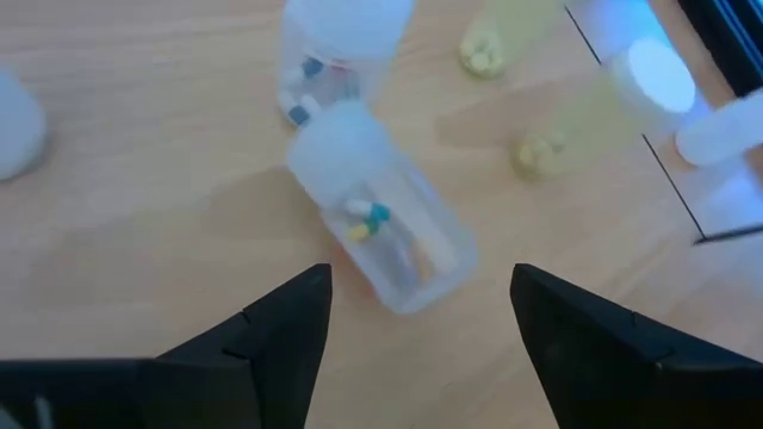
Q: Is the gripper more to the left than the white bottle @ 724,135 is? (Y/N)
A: Y
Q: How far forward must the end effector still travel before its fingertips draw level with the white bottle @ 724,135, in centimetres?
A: Around 17 centimetres to go.
